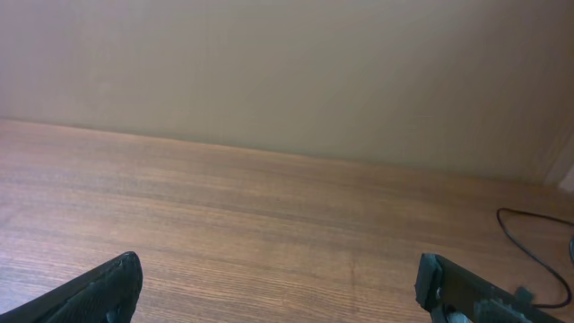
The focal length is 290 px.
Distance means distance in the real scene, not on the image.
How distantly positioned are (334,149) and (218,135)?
25.9 cm

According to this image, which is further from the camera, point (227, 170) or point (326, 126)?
point (326, 126)

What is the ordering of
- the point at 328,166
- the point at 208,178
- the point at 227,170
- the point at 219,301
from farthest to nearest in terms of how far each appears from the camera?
1. the point at 328,166
2. the point at 227,170
3. the point at 208,178
4. the point at 219,301

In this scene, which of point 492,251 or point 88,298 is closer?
point 88,298

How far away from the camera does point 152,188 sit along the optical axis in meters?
0.47

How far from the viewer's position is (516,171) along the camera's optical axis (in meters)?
0.62

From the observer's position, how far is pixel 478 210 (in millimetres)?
496

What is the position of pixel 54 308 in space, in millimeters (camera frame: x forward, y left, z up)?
(60, 48, -31)

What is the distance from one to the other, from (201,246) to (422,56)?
505 millimetres

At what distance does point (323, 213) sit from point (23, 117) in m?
0.73

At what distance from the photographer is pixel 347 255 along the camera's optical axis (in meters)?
0.37

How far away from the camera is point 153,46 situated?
1.895ft

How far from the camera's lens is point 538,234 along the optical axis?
448 mm

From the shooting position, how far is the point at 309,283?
323 millimetres

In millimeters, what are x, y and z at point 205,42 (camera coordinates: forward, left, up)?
(566, 153, 231)

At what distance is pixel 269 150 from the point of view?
654 mm

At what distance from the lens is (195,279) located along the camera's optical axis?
314mm

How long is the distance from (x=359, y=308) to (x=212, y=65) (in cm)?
49.9

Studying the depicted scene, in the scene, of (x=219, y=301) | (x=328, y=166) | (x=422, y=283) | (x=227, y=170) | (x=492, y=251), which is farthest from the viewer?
(x=328, y=166)

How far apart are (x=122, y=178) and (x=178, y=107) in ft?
0.68

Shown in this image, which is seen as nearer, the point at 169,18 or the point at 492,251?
the point at 492,251

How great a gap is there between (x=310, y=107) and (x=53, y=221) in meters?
0.46

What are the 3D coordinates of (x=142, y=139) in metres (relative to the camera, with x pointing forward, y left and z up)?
(0.636, 0.311, 0.047)
